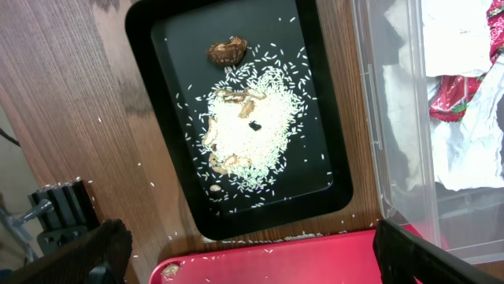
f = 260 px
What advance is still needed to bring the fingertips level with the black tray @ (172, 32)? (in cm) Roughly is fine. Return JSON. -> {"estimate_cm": 24}
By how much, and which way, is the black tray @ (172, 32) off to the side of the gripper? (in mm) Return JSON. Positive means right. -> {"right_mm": -90}
